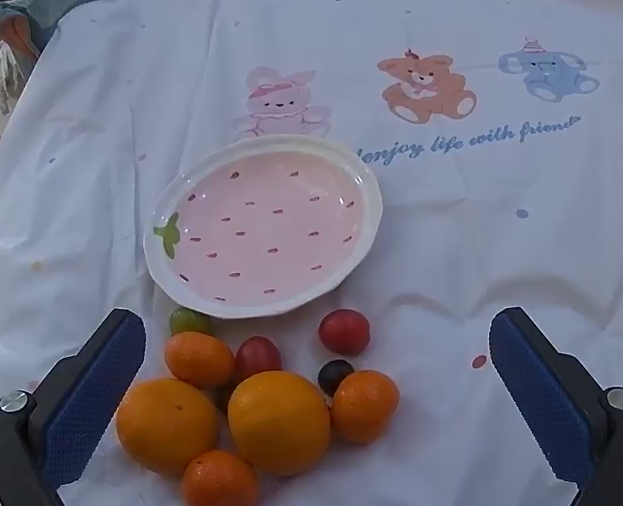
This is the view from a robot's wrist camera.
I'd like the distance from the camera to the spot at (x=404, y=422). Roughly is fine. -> Around 23cm.
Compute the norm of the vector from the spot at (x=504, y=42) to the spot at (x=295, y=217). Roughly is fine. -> Around 38cm.
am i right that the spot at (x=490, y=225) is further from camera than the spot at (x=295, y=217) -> Nope.
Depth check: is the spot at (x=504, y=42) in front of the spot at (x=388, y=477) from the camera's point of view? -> Nope.
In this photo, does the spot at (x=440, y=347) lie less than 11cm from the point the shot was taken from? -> Nope.
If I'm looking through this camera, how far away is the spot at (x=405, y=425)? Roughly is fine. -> Around 23cm.
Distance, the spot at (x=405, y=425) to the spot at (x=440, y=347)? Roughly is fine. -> Around 6cm.
